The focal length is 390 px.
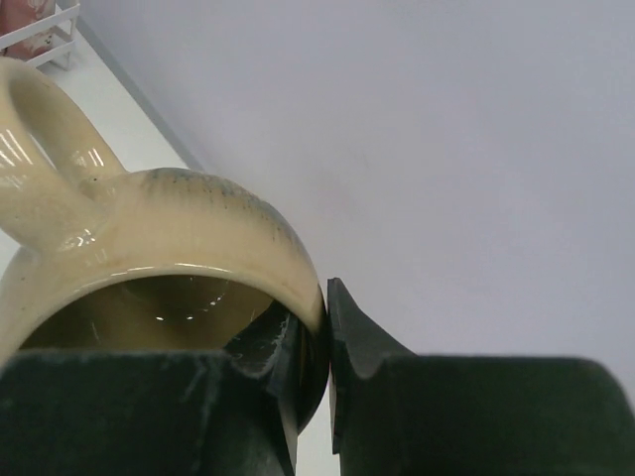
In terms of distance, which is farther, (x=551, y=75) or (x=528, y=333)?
(x=528, y=333)

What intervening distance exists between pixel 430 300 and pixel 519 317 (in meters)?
0.101

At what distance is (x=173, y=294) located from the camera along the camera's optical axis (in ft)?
0.548

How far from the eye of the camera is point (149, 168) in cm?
55.4

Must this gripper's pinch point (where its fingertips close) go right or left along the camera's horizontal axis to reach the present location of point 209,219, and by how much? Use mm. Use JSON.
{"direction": "left", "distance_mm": 27}

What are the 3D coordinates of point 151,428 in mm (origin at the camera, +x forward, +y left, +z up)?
(30, 13, -15)

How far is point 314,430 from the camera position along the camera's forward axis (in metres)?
0.488

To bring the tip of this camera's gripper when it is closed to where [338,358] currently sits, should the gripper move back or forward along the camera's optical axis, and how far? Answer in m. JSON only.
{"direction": "back", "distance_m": 0.064}

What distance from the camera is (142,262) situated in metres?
0.087

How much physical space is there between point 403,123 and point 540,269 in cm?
20.8

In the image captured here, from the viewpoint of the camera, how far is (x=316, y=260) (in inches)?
22.16

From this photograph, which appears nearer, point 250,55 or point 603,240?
point 603,240

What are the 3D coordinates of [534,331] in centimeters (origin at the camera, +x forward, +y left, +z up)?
(42.0, -23.6, -10.0)

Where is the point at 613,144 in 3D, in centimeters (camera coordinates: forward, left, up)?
(32.1, -24.8, 8.1)

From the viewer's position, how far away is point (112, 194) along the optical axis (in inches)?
3.87

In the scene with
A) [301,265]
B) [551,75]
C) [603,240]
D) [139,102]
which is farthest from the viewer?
[139,102]

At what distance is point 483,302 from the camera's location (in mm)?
442

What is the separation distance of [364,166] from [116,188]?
1.261ft

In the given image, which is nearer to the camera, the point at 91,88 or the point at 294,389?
the point at 294,389

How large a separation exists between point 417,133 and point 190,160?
14.83 inches

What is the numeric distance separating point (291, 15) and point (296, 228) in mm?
270

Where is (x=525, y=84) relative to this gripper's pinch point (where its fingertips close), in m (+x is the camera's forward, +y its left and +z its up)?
(0.191, -0.185, 0.157)

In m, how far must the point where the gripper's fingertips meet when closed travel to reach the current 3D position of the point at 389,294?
0.379

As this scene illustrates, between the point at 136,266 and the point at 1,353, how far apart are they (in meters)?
0.039

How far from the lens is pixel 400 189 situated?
0.447m

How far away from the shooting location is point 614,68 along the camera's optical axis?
30.4cm

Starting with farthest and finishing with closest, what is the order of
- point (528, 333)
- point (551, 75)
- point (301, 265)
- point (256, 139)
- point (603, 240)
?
1. point (256, 139)
2. point (528, 333)
3. point (603, 240)
4. point (551, 75)
5. point (301, 265)
